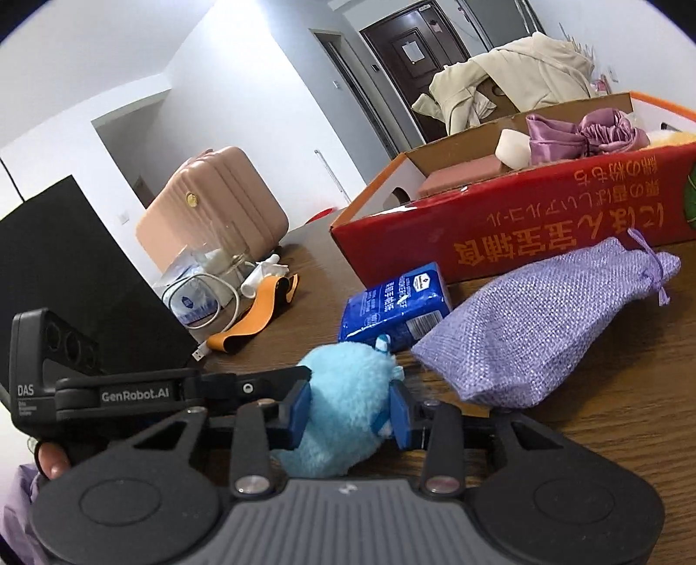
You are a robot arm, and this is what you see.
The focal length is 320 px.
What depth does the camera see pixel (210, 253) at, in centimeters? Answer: 50.4 centimeters.
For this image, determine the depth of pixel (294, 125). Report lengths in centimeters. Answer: 242.2 centimeters.
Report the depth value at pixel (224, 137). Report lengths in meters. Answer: 2.715 meters.
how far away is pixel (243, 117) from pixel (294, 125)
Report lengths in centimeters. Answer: 55.8 centimeters.
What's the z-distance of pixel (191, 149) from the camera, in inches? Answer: 115.4 inches.
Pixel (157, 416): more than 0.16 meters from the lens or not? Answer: No.
